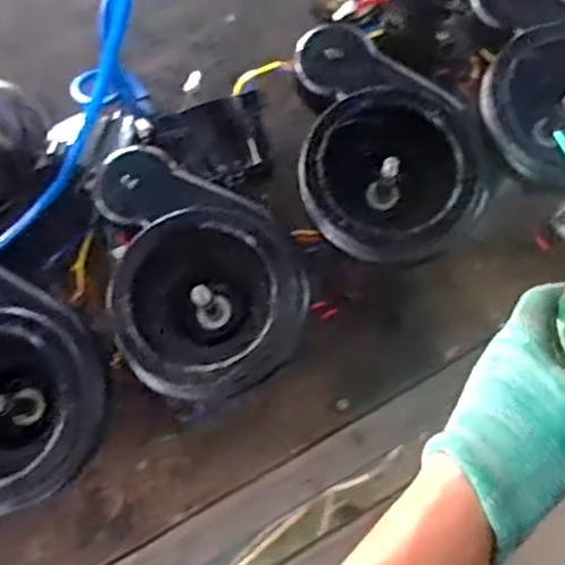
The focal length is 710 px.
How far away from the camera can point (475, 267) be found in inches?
23.66

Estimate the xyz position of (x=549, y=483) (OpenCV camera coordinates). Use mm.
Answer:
(120, 90, 319)

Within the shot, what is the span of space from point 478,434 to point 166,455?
0.325 m

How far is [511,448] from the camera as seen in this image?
1.049 feet

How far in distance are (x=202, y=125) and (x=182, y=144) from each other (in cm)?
2.3

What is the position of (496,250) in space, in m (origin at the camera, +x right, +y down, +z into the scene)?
(0.182, -0.027, 0.597)

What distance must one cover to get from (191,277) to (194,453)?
18.5cm

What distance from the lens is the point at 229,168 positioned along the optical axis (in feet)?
1.832

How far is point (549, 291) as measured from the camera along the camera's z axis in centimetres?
39.6

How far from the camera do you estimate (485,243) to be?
1.965 ft

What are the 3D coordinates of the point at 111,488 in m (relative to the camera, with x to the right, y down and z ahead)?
(-0.135, 0.163, 0.584)

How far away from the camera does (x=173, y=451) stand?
0.592 metres

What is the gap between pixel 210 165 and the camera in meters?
0.557

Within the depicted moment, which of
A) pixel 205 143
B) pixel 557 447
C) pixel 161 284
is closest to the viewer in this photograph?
pixel 557 447

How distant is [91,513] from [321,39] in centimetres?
40.4

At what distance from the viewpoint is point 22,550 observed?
1.914ft

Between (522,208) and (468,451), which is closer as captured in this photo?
(468,451)

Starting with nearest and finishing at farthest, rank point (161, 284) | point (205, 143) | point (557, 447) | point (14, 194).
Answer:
point (557, 447)
point (161, 284)
point (205, 143)
point (14, 194)

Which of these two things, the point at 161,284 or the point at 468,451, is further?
the point at 161,284

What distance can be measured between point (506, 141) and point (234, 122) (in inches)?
8.82

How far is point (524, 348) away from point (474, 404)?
3.8 cm

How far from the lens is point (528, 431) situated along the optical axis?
0.320 metres

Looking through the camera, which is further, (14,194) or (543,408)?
(14,194)
